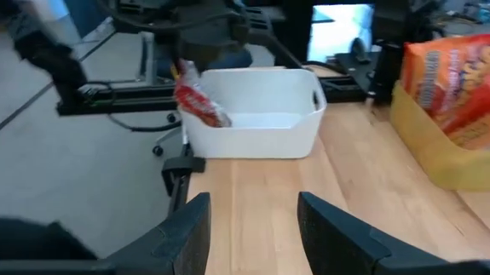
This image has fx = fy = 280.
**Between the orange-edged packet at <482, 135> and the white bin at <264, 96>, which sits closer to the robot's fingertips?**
The orange-edged packet.

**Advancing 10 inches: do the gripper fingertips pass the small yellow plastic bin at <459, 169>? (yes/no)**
Yes.

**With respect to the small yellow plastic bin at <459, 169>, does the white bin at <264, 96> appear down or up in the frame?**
Up.

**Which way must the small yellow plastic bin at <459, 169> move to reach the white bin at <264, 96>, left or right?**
Left.

